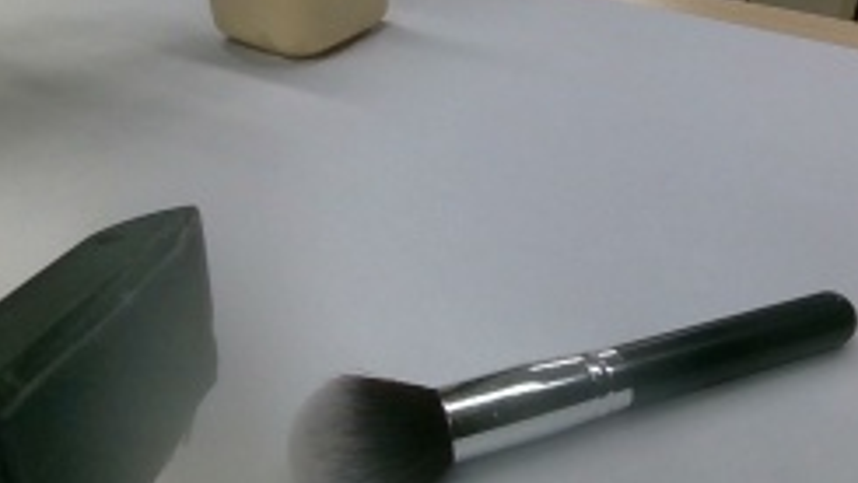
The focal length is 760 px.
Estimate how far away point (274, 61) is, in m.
0.41
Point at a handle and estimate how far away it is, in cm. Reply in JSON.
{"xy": [705, 355], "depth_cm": 21.4}
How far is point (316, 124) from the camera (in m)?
0.36
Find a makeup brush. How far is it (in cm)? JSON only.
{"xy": [383, 432], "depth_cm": 18.3}
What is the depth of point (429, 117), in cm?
35.9
